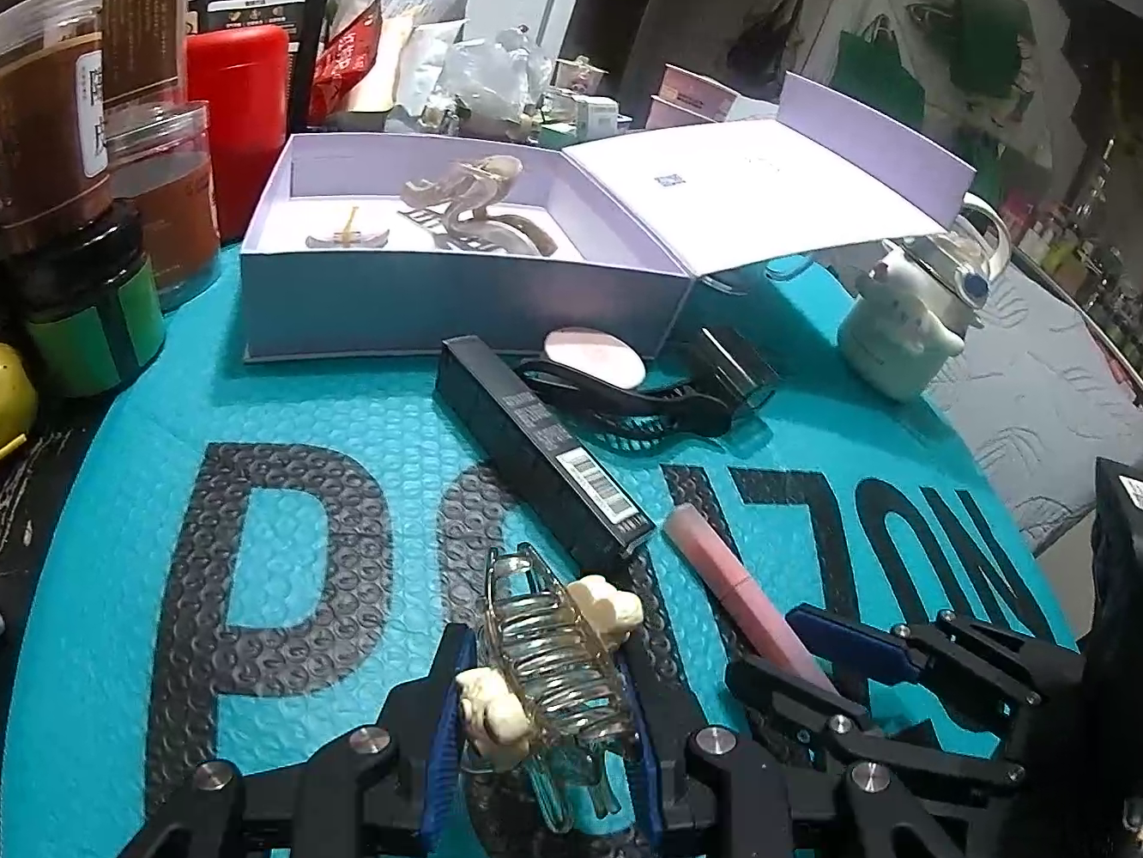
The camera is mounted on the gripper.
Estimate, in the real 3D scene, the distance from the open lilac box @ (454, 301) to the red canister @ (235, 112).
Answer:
0.208 metres
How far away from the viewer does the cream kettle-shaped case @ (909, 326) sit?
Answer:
0.307 metres
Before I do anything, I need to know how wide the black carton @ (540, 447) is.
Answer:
0.032 metres
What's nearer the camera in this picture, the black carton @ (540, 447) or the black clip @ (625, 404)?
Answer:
The black carton
